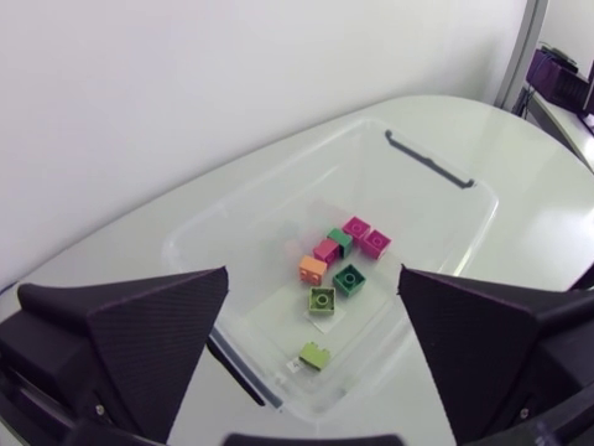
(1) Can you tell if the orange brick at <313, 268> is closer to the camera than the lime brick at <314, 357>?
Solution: no
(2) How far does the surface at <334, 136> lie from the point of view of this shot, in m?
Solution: around 0.289 m
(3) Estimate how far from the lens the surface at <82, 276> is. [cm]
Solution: around 37.7 cm
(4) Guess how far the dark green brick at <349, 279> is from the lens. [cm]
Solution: around 36.3 cm
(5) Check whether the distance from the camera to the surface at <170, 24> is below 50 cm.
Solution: yes
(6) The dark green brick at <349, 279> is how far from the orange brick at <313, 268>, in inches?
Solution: around 2.0 in
